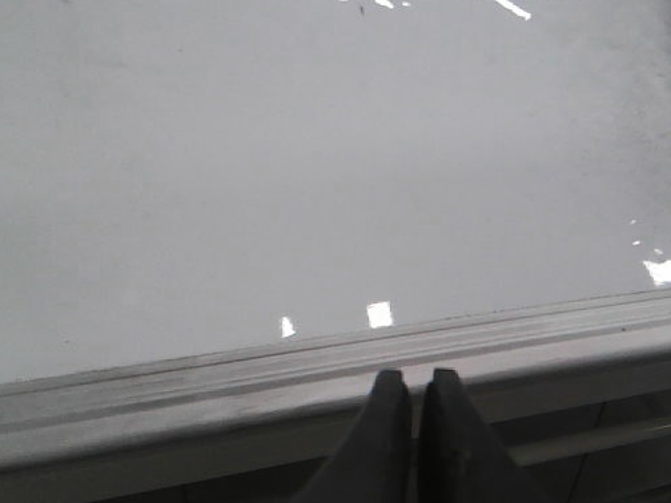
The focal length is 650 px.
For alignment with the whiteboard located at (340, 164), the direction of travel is left.
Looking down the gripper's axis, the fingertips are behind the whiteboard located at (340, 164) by 8 cm.
